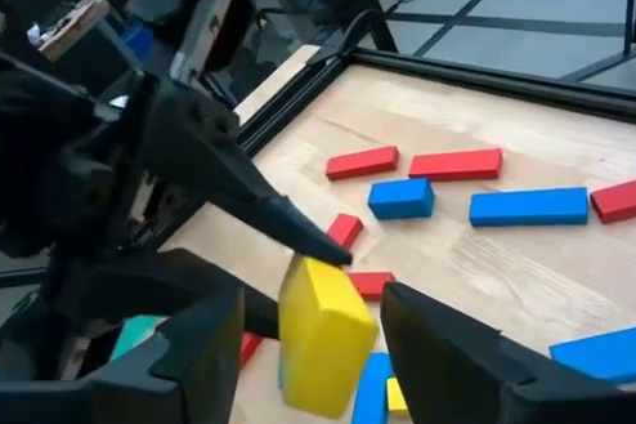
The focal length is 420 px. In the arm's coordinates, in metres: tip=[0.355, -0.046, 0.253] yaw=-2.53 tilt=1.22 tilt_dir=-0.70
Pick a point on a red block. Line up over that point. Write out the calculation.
Red block: pixel (635, 199)
Spot straight below the gripper: (319, 294)
Offset right in the image: about 0.148 m
Offset up in the image: about 0.175 m
Image right, in the arm's axes = (cos(yaw), sin(yaw)) = (cos(-2.53), sin(-2.53)) = (-0.819, -0.574)
Image up, in the arm's axes = (-sin(yaw), cos(yaw)) = (0.574, -0.819)
Move = offset right * image right + offset up * image up = 0.148 * (-0.819, -0.574) + 0.175 * (0.574, -0.819) = (-0.021, -0.228) m
Goal = tip + move = (0.355, -0.046) + (-0.021, -0.228) = (0.334, -0.274) m
Length of the move = sqrt((-0.021)^2 + (-0.228)^2) = 0.229 m
Already lined up (within 0.02 m)? 0.229 >= 0.02, so no
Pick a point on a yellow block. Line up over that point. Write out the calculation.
Yellow block: pixel (326, 322)
Spot straight below the gripper: (319, 294)
Offset right in the image: about 0.005 m
Offset up in the image: about -0.015 m
Image right, in the arm's axes = (cos(yaw), sin(yaw)) = (cos(-2.53), sin(-2.53)) = (-0.819, -0.574)
Image up, in the arm's axes = (-sin(yaw), cos(yaw)) = (0.574, -0.819)
Move = offset right * image right + offset up * image up = 0.005 * (-0.819, -0.574) + (-0.015) * (0.574, -0.819) = (-0.013, 0.009) m
Goal = tip + move = (0.355, -0.046) + (-0.013, 0.009) = (0.342, -0.037) m
Length of the move = sqrt((-0.013)^2 + 0.009^2) = 0.016 m
Already lined up (within 0.02 m)? 0.016 < 0.02, so yes
